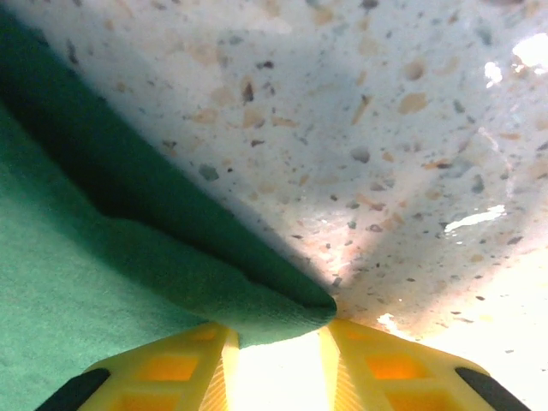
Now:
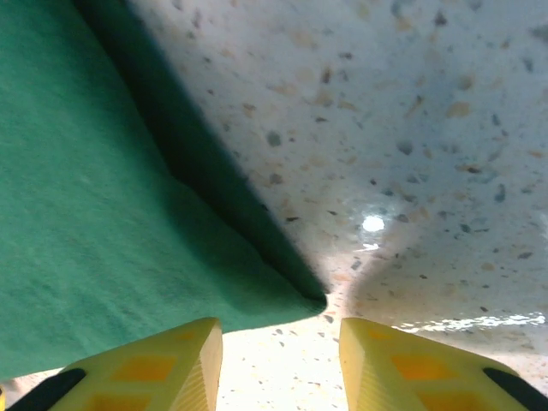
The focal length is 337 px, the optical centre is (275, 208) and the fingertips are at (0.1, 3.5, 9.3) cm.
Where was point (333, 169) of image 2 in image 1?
[285, 192]
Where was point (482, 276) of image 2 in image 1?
[472, 268]
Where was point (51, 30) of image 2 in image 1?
out of view
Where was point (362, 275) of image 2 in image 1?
[345, 289]
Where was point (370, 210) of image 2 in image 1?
[337, 226]
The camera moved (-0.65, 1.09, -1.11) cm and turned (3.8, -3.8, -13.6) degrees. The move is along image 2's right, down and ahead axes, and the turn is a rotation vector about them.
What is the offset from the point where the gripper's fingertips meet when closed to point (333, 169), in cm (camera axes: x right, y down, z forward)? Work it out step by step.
In image 1: (285, 192)
Lens distortion: small
Without the rotation = (285, 192) rotated by (-3.8, 3.8, 13.6) degrees = (308, 220)
Disparity in y = 220 − 169 = 51 px
Pixels from centre = 220 − 208 = 12 px
Depth = (focal length × move down − pixels from centre × move ahead) / disparity = (337 × 1.09 − 12 × (-1.11)) / 51 = (367.33 − (-13.32)) / 51 = 380.65 / 51 = 7.5 cm
Right of the camera = (x − centre x) × depth / focal length = (333 − 275) × 7.5 / 337 = 1.3 cm
Down from the camera = (y − centre y) × depth / focal length = (169 − 208) × 7.5 / 337 = -0.9 cm
Offset = (right, down, depth) − fingertips = (1.3, -0.9, 7.5) − (0.1, 3.5, 9.3) = (1.2, -4.4, -1.8) cm
Would closing now pinch that exact spot? no
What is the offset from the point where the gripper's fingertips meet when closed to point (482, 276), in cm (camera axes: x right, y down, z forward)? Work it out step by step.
In image 1: (472, 268)
Lens distortion: small
Without the rotation = (472, 268) rotated by (-3.8, 3.8, 13.6) degrees = (483, 345)
Disparity in y = 345 − 276 = 69 px
Pixels from centre = 345 − 208 = 137 px
Depth = (focal length × move down − pixels from centre × move ahead) / disparity = (337 × 1.09 − 137 × (-1.11)) / 69 = (367.33 − (-152.07)) / 69 = 519.4 / 69 = 7.5 cm
Right of the camera = (x − centre x) × depth / focal length = (482 − 275) × 7.5 / 337 = 4.6 cm
Down from the camera = (y − centre y) × depth / focal length = (276 − 208) × 7.5 / 337 = 1.5 cm
Offset = (right, down, depth) − fingertips = (4.6, 1.5, 7.5) − (0.1, 3.5, 9.3) = (4.5, -2.0, -1.8) cm
Would closing now pinch that exact spot? no
